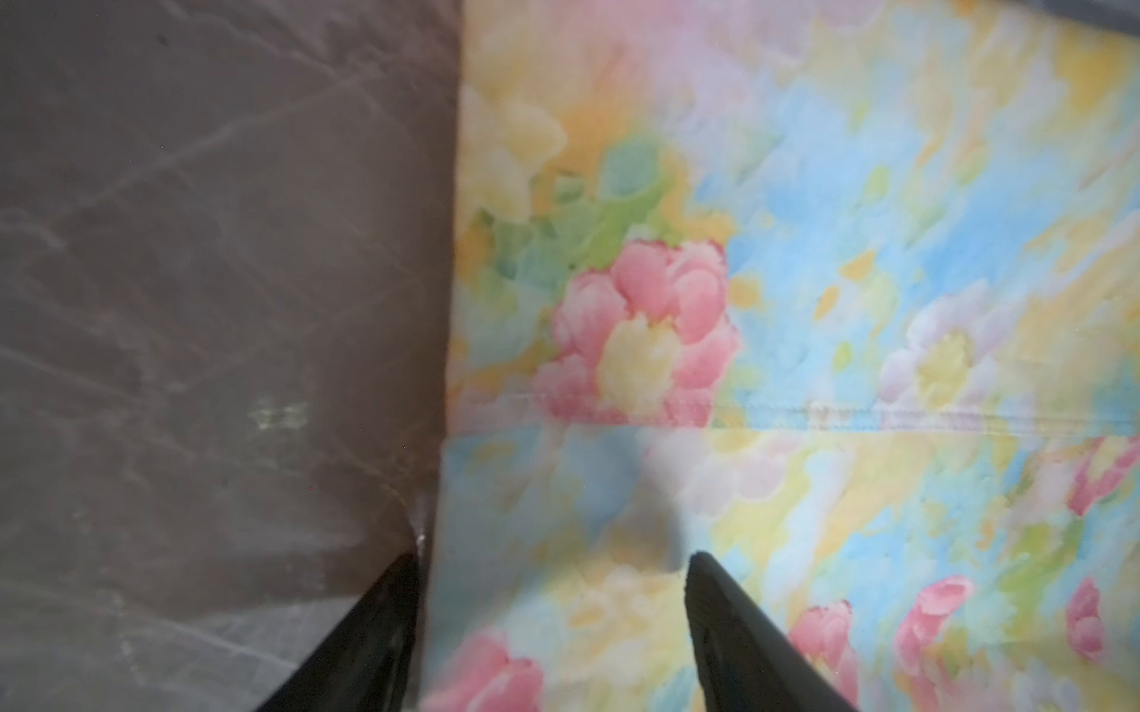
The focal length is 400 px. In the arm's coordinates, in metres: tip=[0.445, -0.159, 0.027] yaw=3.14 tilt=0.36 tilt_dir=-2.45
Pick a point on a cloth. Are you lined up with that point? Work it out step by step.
Cloth: pixel (797, 307)
Where the gripper would land: (558, 575)
Offset right in the picture ≈ 0.053 m
Offset up in the picture ≈ 0.059 m
Picture right, in the arm's axes = (cos(yaw), sin(yaw)) = (cos(3.14), sin(3.14)) = (-1.000, 0.002)
Picture up, in the arm's axes = (-sin(yaw), cos(yaw)) = (-0.002, -1.000)
Move = offset right · picture right + offset up · picture up = 0.053 · (-1.000, 0.002) + 0.059 · (-0.002, -1.000) = (-0.053, -0.059) m
New position = tip + move = (0.445, -0.159) + (-0.053, -0.059) = (0.392, -0.218) m
Length of the move = √((-0.053)² + (-0.059)²) = 0.079 m
Lined up (within 0.02 m)? 0.079 ≥ 0.02, so no
